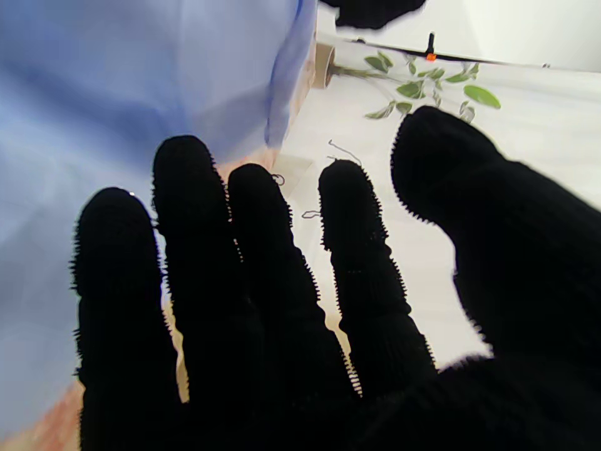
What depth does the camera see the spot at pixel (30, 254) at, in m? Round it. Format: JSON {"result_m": 0.20}
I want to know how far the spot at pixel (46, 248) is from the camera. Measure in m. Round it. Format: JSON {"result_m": 0.21}
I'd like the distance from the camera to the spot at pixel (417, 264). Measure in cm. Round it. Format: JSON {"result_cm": 54}
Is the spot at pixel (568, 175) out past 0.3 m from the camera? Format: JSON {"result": true}
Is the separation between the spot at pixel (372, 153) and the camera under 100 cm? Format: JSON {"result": true}
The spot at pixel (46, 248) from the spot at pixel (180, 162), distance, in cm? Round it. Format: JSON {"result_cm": 17}
